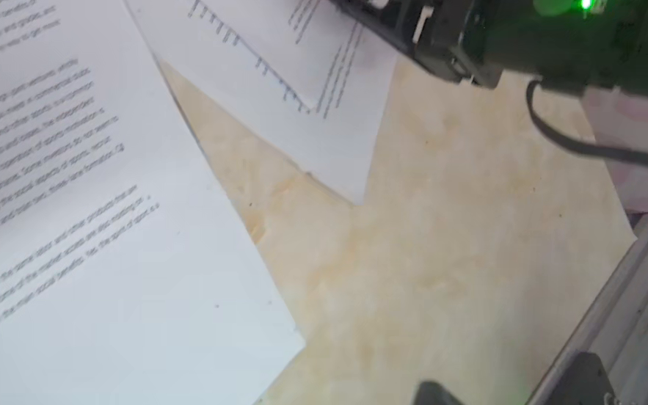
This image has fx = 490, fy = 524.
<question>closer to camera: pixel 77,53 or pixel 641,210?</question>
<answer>pixel 77,53</answer>
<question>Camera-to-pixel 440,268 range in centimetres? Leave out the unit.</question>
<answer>38.9</answer>
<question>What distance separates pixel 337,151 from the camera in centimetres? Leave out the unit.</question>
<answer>33.3</answer>
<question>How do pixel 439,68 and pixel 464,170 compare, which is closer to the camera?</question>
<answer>pixel 439,68</answer>
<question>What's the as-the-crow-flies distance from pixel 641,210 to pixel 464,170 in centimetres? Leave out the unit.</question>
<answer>31.5</answer>
